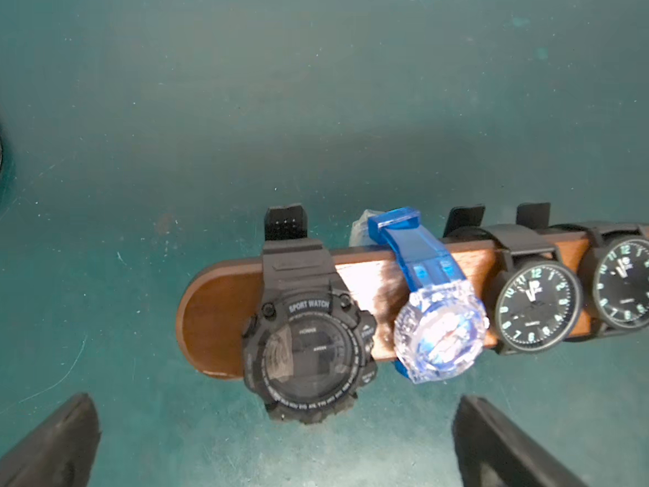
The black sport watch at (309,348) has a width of 1.7 in.
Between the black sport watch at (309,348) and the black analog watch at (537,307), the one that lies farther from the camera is the black analog watch.
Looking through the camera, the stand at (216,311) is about 6.1 in away.
